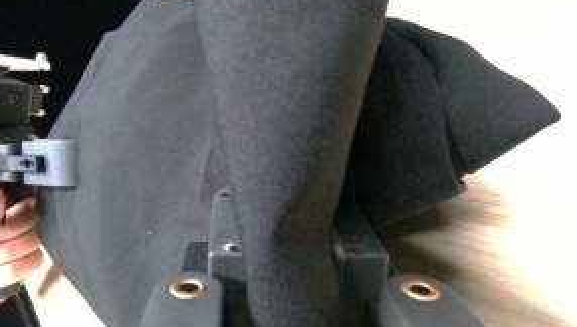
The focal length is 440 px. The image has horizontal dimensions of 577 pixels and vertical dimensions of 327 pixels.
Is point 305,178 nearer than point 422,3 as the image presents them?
Yes

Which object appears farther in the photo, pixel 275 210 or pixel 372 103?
pixel 372 103

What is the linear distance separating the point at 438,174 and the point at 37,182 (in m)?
0.227

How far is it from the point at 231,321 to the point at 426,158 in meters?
0.086

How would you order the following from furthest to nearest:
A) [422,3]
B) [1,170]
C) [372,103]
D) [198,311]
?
[1,170] > [422,3] > [372,103] > [198,311]

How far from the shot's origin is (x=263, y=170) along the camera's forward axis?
0.078m

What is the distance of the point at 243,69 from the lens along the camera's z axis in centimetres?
7.5

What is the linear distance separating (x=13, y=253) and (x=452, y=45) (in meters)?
0.315

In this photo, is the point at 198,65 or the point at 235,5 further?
the point at 198,65

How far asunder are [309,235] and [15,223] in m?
0.299

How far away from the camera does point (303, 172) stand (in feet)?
0.255

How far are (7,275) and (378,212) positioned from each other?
0.964 feet

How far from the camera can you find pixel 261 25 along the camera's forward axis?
0.239 feet

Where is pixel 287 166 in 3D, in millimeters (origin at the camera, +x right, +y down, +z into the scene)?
(0, 1, 77)

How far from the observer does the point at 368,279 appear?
8.4 centimetres

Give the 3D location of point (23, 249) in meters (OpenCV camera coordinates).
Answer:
(-0.199, 0.064, 0.304)

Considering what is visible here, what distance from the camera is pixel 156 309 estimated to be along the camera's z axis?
7.0 cm

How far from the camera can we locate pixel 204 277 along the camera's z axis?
81mm

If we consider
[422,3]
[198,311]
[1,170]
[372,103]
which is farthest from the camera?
[1,170]

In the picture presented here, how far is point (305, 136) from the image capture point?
0.251 ft

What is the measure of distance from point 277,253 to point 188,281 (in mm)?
18

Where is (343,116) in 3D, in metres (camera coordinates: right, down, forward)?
(0.009, -0.008, 0.079)

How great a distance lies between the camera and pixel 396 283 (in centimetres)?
8.3
